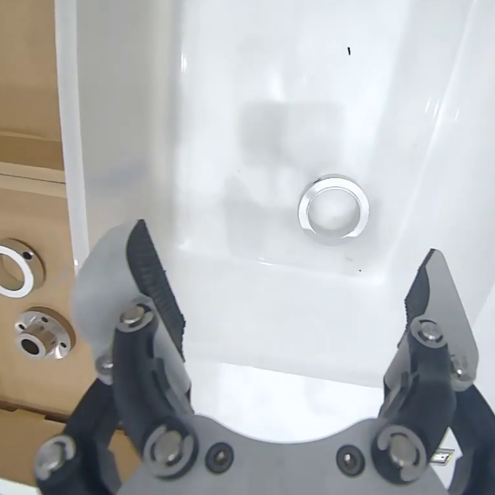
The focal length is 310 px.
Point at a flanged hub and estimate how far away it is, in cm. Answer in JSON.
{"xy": [40, 336], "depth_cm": 26.8}
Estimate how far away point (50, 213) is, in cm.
24.0
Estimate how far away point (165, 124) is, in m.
0.21
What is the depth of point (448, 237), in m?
0.23
